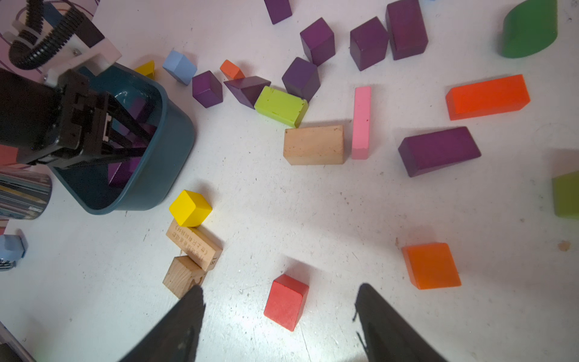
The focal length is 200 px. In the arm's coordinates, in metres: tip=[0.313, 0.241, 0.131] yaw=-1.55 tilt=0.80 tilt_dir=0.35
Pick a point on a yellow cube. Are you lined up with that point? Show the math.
Yellow cube: pixel (190, 209)
Where the gripper would land, going straight down: (318, 269)
Gap right in the image ≈ -0.142 m
Gap up in the image ≈ 0.058 m
Image right, in the arm's axes = (cos(yaw), sin(yaw)) = (cos(-1.55), sin(-1.55)) = (0.021, -1.000)
Image up, in the arm's axes = (-sin(yaw), cos(yaw)) = (1.000, 0.021)
Move = gap right × image right + gap up × image up = -0.142 × (0.021, -1.000) + 0.058 × (1.000, 0.021) = (0.055, 0.143) m
New position = tip + move = (0.313, 0.241) + (0.055, 0.143) = (0.368, 0.384) m
Distance to move = √(0.055² + 0.143²) = 0.153 m
Lined up (within 0.02 m)? 0.153 ≥ 0.02, so no
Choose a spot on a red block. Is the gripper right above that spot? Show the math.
Red block: pixel (288, 293)
Where the gripper would land, going straight down: (318, 269)
Gap right in the image ≈ -0.023 m
Gap up in the image ≈ -0.018 m
Image right, in the arm's axes = (cos(yaw), sin(yaw)) = (cos(-1.55), sin(-1.55)) = (0.021, -1.000)
Image up, in the arm's axes = (-sin(yaw), cos(yaw)) = (1.000, 0.021)
Move = gap right × image right + gap up × image up = -0.023 × (0.021, -1.000) + (-0.018) × (1.000, 0.021) = (-0.018, 0.023) m
New position = tip + move = (0.313, 0.241) + (-0.018, 0.023) = (0.295, 0.264) m
Distance to move = √((-0.018)² + 0.023²) = 0.029 m
Lined up (within 0.02 m)? 0.029 ≥ 0.02, so no
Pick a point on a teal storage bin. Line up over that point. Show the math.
Teal storage bin: pixel (149, 184)
Where the gripper would land, going straight down: (318, 269)
Gap right in the image ≈ -0.197 m
Gap up in the image ≈ 0.087 m
Image right, in the arm's axes = (cos(yaw), sin(yaw)) = (cos(-1.55), sin(-1.55)) = (0.021, -1.000)
Image up, in the arm's axes = (-sin(yaw), cos(yaw)) = (1.000, 0.021)
Move = gap right × image right + gap up × image up = -0.197 × (0.021, -1.000) + 0.087 × (1.000, 0.021) = (0.083, 0.199) m
New position = tip + move = (0.313, 0.241) + (0.083, 0.199) = (0.396, 0.440) m
Distance to move = √(0.083² + 0.199²) = 0.216 m
Lined up before the move (within 0.02 m)? 0.216 ≥ 0.02, so no
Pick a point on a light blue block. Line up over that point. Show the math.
Light blue block: pixel (179, 67)
Where the gripper would land, going straight down: (318, 269)
Gap right in the image ≈ -0.193 m
Gap up in the image ≈ 0.262 m
Image right, in the arm's axes = (cos(yaw), sin(yaw)) = (cos(-1.55), sin(-1.55)) = (0.021, -1.000)
Image up, in the arm's axes = (-sin(yaw), cos(yaw)) = (1.000, 0.021)
Move = gap right × image right + gap up × image up = -0.193 × (0.021, -1.000) + 0.262 × (1.000, 0.021) = (0.258, 0.199) m
New position = tip + move = (0.313, 0.241) + (0.258, 0.199) = (0.571, 0.440) m
Distance to move = √(0.258² + 0.199²) = 0.326 m
Lined up before the move (within 0.02 m)? 0.326 ≥ 0.02, so no
